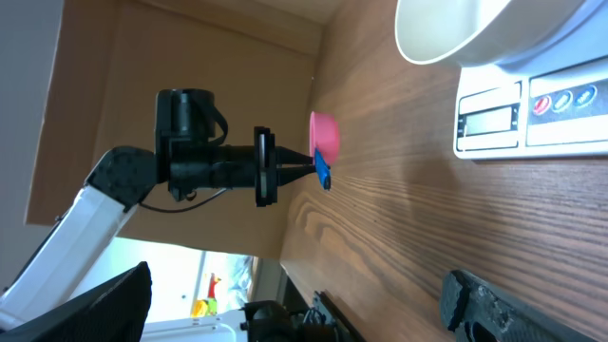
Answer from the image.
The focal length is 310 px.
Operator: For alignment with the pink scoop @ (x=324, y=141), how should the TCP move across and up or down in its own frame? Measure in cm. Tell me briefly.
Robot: It's 2.8 centimeters to the right and 5.7 centimeters down.
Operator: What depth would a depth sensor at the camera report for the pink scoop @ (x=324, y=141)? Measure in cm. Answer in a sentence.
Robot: The distance from the camera to the pink scoop @ (x=324, y=141) is 39.0 centimeters.
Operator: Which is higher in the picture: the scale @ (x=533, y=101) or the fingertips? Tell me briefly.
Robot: The scale @ (x=533, y=101) is higher in the picture.
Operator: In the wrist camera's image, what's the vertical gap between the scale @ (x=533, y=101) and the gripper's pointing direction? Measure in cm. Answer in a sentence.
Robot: The end-effector-frame vertical offset from the gripper line to the scale @ (x=533, y=101) comes out to 2.1 centimeters up.
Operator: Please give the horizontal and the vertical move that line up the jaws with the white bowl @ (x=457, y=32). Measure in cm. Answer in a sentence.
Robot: You point straight at the white bowl @ (x=457, y=32) after moving 15.0 centimeters to the right and 7.0 centimeters up.
